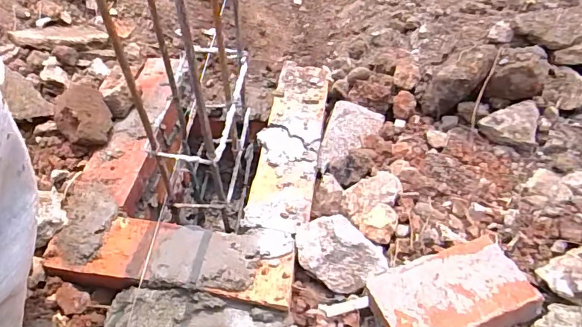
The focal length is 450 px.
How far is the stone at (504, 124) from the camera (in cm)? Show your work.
Opposite edges: (476, 125), (538, 124)
Actual span ≈ 8.0 cm
Apparent span = sqrt((538 - 476)^2 + (125 - 124)^2) = 62 px
Depth = focal length * actual span / apparent span = 450 * 8.0 / 62 = 58.1 cm
